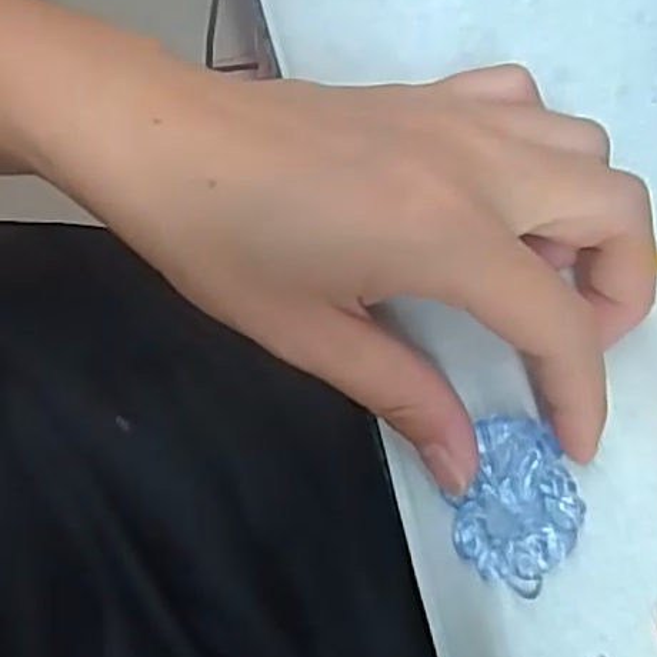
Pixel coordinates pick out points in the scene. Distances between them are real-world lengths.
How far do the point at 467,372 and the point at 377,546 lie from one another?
5.12 inches

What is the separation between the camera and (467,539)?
210 millimetres

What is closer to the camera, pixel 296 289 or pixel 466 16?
pixel 296 289

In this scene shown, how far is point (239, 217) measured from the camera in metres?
0.175

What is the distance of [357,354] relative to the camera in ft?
0.625

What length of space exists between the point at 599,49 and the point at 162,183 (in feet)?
0.400

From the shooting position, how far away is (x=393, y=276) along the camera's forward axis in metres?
0.173

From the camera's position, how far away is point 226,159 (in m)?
0.176

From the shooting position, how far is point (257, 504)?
32.0 cm

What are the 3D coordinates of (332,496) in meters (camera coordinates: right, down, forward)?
(0.002, 0.060, 0.326)

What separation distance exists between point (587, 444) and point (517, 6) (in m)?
0.116

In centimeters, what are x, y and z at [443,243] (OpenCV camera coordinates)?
(2.2, -1.7, 16.8)

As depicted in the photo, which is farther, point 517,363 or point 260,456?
point 260,456

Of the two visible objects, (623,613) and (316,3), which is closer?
(623,613)

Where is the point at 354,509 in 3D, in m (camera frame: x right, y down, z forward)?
(0.010, 0.065, 0.326)

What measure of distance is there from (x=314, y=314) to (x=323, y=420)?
0.148 meters

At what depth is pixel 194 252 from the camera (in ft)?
0.593

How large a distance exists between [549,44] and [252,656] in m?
0.221

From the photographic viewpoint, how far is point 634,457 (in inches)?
8.30

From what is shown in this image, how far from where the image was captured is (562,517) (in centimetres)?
20.5

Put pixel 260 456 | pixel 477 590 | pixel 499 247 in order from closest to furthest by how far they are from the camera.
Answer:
pixel 499 247, pixel 477 590, pixel 260 456

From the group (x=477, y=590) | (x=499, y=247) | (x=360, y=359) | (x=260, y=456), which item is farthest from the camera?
(x=260, y=456)

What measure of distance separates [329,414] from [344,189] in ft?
0.545
